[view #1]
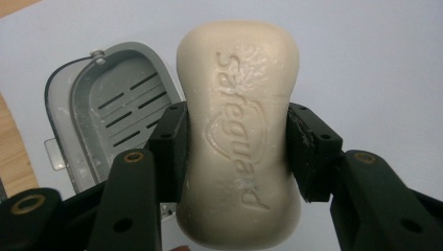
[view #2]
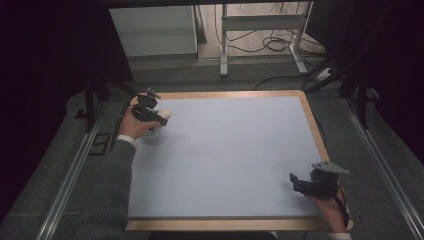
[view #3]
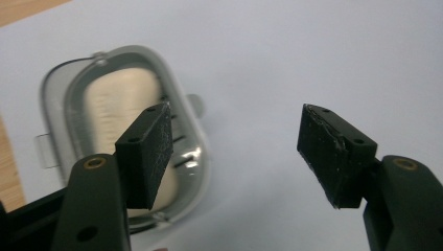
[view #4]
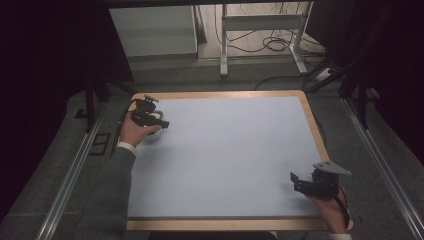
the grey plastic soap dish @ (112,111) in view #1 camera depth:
0.174 metres
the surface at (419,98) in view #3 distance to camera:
0.213 metres
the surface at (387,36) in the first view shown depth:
0.225 metres
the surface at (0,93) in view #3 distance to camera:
0.196 metres
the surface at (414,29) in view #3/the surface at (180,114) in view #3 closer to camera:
the surface at (180,114) in view #3
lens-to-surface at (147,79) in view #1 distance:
0.171 metres
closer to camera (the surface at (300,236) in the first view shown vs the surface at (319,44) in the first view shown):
the surface at (300,236) in the first view shown
